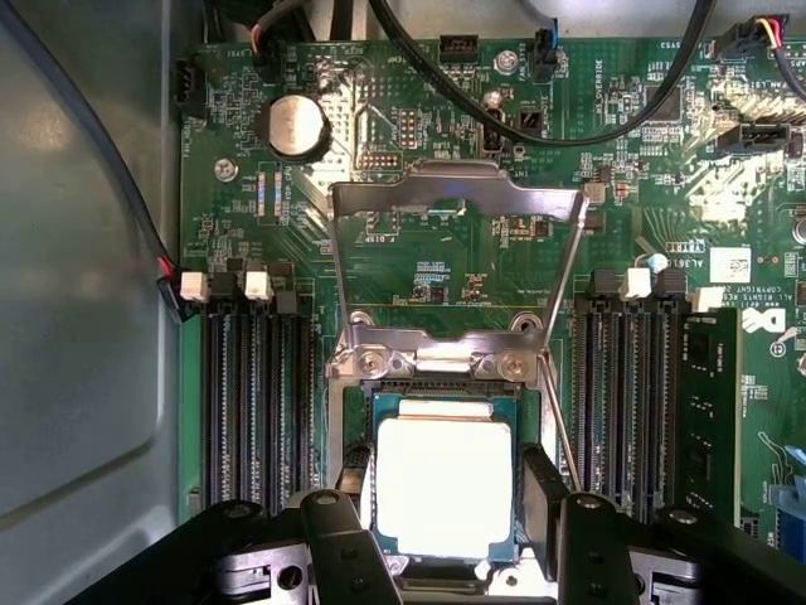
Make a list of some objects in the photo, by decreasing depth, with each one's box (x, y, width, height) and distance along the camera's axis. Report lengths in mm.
1. black RAM slot: [264, 316, 21, 200]; 167 mm
2. black RAM slot: [234, 315, 23, 185]; 167 mm
3. black RAM slot: [295, 318, 19, 172]; 166 mm
4. black RAM slot: [573, 309, 19, 181]; 162 mm
5. black plastic connector: [438, 35, 42, 29]; 162 mm
6. black RAM slot: [602, 313, 21, 190]; 161 mm
7. metal CPU socket bracket: [326, 160, 263, 325]; 161 mm
8. green motherboard: [180, 39, 626, 505]; 161 mm
9. black plastic connector: [175, 55, 33, 65]; 161 mm
10. black RAM slot: [633, 313, 19, 210]; 159 mm
11. black plastic connector: [156, 272, 40, 52]; 159 mm
12. black RAM slot: [647, 314, 22, 199]; 158 mm
13. black plastic connector: [713, 14, 77, 46]; 152 mm
14. black plastic connector: [717, 124, 75, 32]; 152 mm
15. black plastic connector: [530, 20, 29, 63]; 151 mm
16. black cable: [368, 0, 349, 147]; 134 mm
17. black cable: [0, 0, 175, 267]; 119 mm

